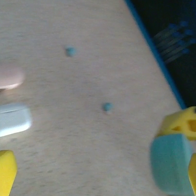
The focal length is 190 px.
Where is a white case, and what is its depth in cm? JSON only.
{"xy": [8, 119], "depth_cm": 26.4}
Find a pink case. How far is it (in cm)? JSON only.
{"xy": [2, 76], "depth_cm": 28.1}
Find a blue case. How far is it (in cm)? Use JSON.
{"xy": [171, 165], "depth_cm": 11.6}
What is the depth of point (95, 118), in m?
0.398
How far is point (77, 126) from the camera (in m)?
0.361
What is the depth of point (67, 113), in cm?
35.9
